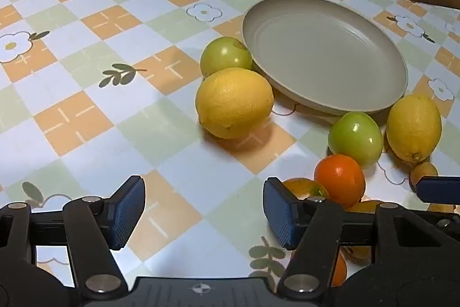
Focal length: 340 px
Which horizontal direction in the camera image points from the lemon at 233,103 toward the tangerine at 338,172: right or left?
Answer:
right
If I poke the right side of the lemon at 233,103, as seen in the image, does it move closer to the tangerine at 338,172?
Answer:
no
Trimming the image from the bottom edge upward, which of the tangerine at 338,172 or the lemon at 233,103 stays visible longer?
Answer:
the lemon
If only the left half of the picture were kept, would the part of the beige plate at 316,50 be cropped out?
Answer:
yes
